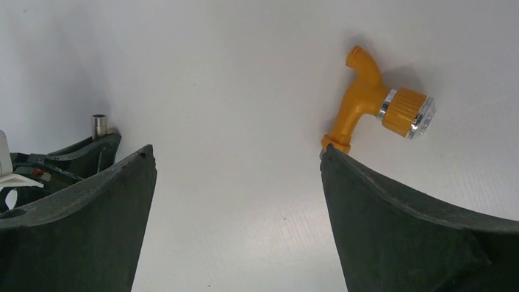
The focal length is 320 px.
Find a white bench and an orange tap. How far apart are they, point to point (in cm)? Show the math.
White bench: pixel (222, 12), depth ≈ 33.9 cm
Orange tap: pixel (367, 96), depth ≈ 27.2 cm
Difference in the image plane ≈ 16.0 cm
Depth difference = 33.9 - 27.2 = 6.7 cm
Total distance = √(difference in the image plane² + depth difference²) = √(16.0² + 6.7²) = 17.3 cm
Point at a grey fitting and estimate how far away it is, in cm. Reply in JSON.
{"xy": [98, 125], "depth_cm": 41.1}
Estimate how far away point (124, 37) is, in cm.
39.9
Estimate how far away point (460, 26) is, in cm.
25.6
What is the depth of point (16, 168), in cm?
31.1
